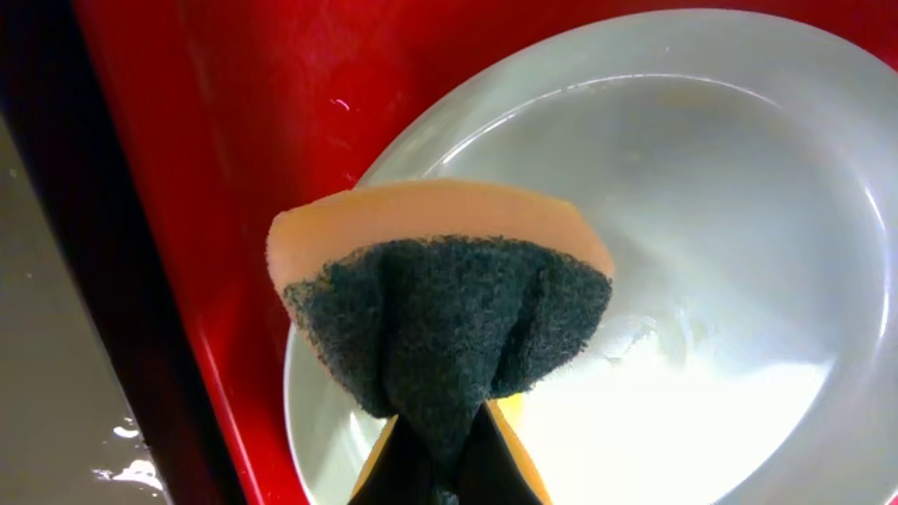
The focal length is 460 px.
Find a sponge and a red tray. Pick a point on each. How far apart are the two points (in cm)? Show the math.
Sponge: pixel (441, 275), depth ≈ 7.1 cm
Red tray: pixel (267, 91), depth ≈ 10.9 cm
Offset in the image plane ≈ 6.0 cm
Depth offset = 10.9 − 7.1 = 3.8 cm
Total distance = √(offset in the image plane² + depth offset²) = √(6.0² + 3.8²) = 7.1 cm
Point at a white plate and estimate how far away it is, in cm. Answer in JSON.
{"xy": [699, 121], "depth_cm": 11.6}
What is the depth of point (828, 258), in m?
0.133
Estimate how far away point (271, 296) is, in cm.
12.4
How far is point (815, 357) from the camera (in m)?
0.143
